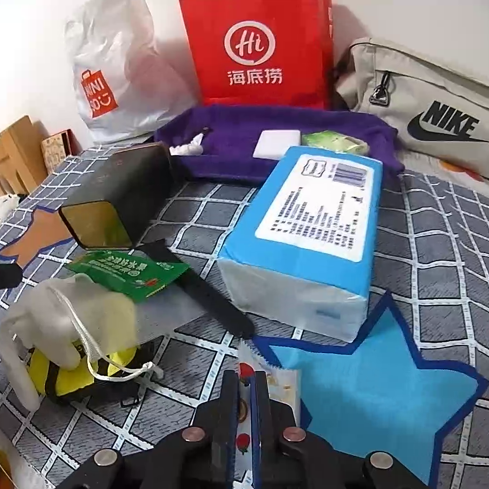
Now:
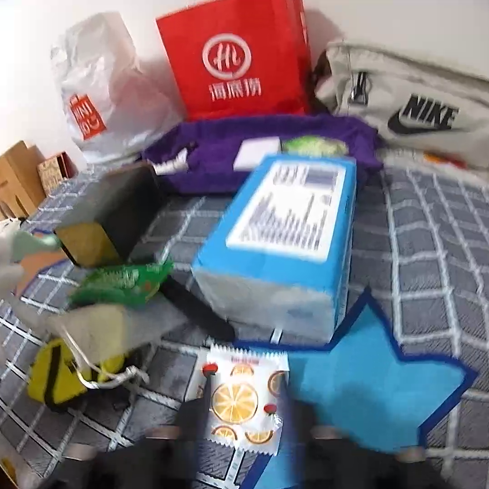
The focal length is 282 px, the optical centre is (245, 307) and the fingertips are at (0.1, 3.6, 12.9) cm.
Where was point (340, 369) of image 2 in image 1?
[362, 371]
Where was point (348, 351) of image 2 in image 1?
[369, 354]
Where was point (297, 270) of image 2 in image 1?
[332, 268]
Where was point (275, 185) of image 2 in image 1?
[304, 179]
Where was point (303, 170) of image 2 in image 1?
[331, 165]
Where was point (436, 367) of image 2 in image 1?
[453, 375]
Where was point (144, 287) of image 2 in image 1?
[158, 275]
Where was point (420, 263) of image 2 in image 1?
[439, 269]
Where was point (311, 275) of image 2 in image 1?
[346, 274]
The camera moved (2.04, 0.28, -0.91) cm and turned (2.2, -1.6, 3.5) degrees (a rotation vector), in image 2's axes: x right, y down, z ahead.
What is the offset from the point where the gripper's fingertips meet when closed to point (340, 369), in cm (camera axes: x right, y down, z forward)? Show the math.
In image 1: (362, 371)
Lens distortion: too large to triangulate
Estimated depth ≈ 16.9 cm
Right of the camera ≈ 6.0 cm
Down from the camera ≈ 3.9 cm
From the fingertips = (right, down, depth) - fingertips = (6.0, 3.9, 16.9) - (0.1, 3.6, 12.9) = (5.9, 0.3, 4.0) cm
Between the fingers? no
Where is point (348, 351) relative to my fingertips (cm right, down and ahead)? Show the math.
In image 1: (369, 354)
Lens distortion: too large to triangulate
Estimated depth ≈ 17.6 cm
Right of the camera ≈ 6.8 cm
Down from the camera ≈ 2.9 cm
From the fingertips = (right, down, depth) - fingertips = (6.8, 2.9, 17.6) - (0.1, 3.6, 12.9) = (6.7, -0.7, 4.7) cm
Between the fingers? no
